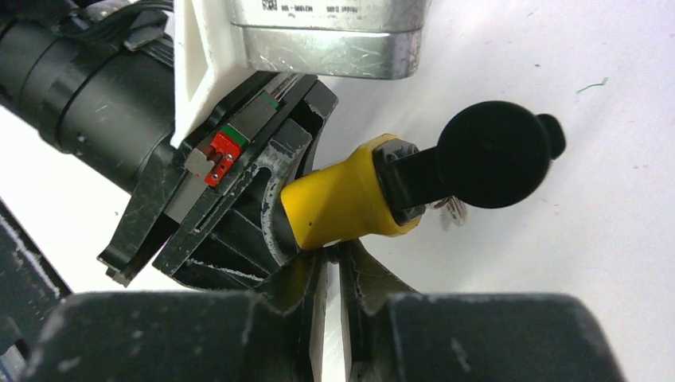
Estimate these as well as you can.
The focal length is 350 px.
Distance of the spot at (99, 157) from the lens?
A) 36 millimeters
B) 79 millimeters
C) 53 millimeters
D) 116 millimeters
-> D) 116 millimeters
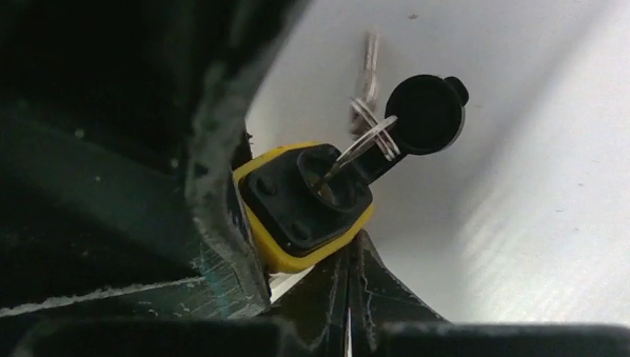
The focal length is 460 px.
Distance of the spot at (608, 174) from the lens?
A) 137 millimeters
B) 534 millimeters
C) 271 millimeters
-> A) 137 millimeters
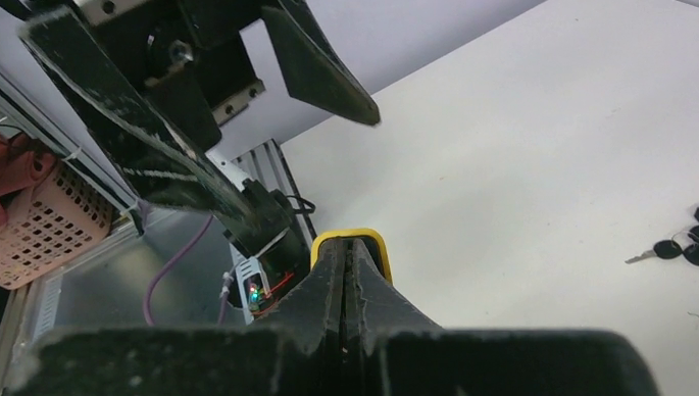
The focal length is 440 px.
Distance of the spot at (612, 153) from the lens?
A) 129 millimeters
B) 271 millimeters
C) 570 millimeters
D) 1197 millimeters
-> C) 570 millimeters
